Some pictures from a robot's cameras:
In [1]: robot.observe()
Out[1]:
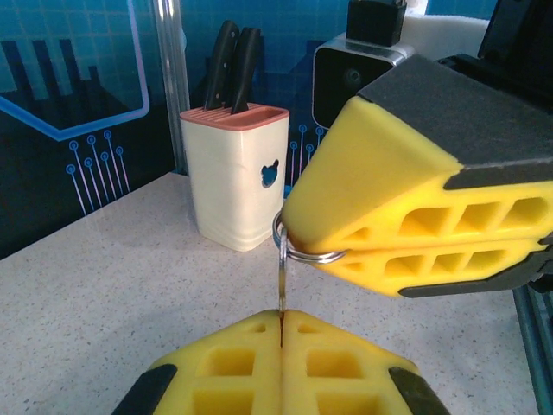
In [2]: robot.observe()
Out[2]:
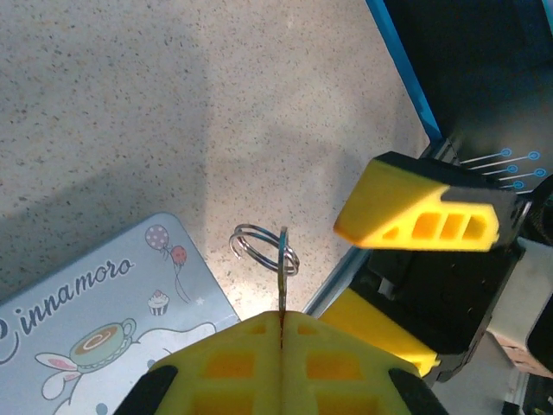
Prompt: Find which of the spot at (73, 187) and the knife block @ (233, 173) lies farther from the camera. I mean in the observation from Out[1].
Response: The spot at (73, 187)

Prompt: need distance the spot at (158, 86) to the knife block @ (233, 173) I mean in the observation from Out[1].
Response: 41.5 centimetres

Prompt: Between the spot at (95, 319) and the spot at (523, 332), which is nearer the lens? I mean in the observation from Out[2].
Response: The spot at (523, 332)

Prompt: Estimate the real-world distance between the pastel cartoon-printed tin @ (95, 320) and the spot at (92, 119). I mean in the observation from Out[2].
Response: 17.1 centimetres

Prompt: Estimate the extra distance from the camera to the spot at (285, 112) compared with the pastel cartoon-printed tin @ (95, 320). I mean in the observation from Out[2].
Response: 21.9 centimetres

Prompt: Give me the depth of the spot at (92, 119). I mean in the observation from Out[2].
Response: 28.3 centimetres

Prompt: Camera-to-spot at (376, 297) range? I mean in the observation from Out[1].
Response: 44.8 centimetres

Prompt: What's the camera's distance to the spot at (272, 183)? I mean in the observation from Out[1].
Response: 52.3 centimetres

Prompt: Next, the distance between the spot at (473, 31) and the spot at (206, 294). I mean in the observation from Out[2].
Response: 60.9 centimetres

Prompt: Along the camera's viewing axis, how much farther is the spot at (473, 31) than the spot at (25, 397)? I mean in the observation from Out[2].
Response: 38.1 centimetres

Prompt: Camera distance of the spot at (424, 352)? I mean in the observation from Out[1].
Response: 37.5 centimetres

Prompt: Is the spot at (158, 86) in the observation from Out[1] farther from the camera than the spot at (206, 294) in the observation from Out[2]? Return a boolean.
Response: True

